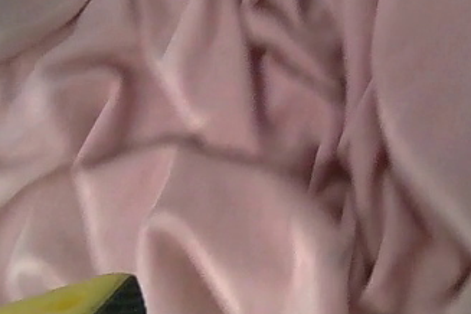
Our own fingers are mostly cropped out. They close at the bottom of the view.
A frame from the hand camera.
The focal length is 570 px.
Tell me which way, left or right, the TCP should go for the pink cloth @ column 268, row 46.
left
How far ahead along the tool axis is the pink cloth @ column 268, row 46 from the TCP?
13 cm
